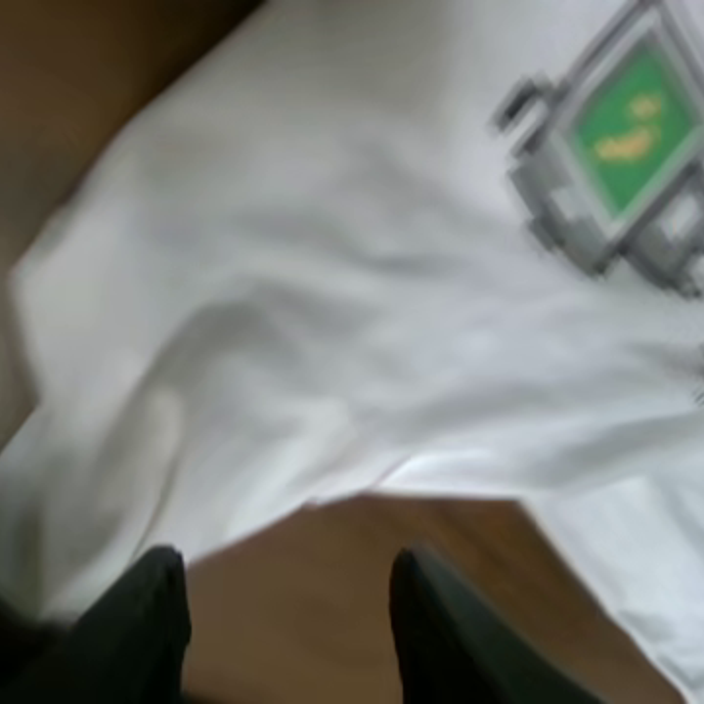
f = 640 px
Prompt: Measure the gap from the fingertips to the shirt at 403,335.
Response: 199 millimetres.

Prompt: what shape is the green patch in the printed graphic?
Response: It's a four-sided, roughly rectangular patch, tilted so it looks like a diamond.

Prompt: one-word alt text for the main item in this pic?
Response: Fabric

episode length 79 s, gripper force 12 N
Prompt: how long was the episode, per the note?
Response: 79 s

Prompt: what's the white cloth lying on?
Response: The white cloth is on a brown surface.

